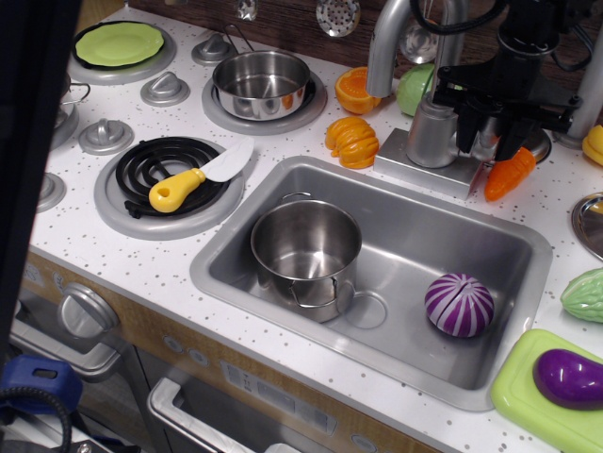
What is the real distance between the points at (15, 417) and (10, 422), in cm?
0.3
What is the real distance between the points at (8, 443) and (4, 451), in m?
0.004
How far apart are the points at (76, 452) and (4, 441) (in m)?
0.035
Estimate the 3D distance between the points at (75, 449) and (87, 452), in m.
0.006
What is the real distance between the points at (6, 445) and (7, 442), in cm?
0.2
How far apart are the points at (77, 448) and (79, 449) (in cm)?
0.1
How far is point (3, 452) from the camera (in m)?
0.262
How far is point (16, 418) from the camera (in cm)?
27.2
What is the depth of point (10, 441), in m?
0.265
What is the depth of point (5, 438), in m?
0.266
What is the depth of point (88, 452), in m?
0.262
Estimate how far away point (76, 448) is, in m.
0.263
